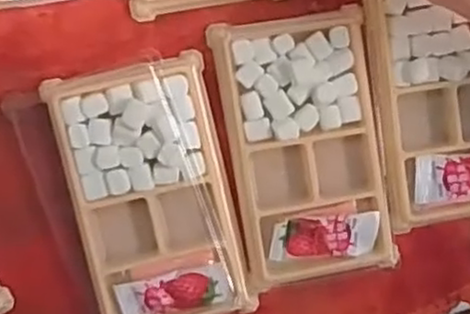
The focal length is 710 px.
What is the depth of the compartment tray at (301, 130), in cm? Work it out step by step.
Endpoints: (281, 19), (320, 277)
Real size ≈ 13.5 cm
Size in the image = √((320 - 281)² + (277 - 19)²) = 261 px
Depth = focal length · real size / size in the image = 710 · 13.5 / 261 = 36.7 cm
